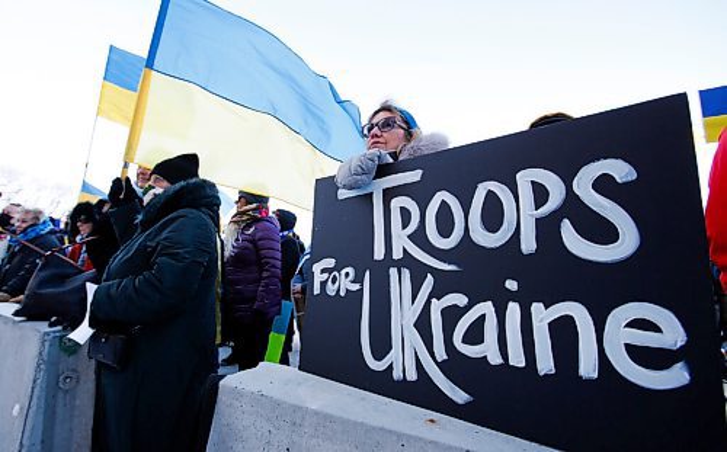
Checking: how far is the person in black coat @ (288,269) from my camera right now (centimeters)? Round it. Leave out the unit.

409

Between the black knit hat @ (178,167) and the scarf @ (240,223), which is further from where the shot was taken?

scarf

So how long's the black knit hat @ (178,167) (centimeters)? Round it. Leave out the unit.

22

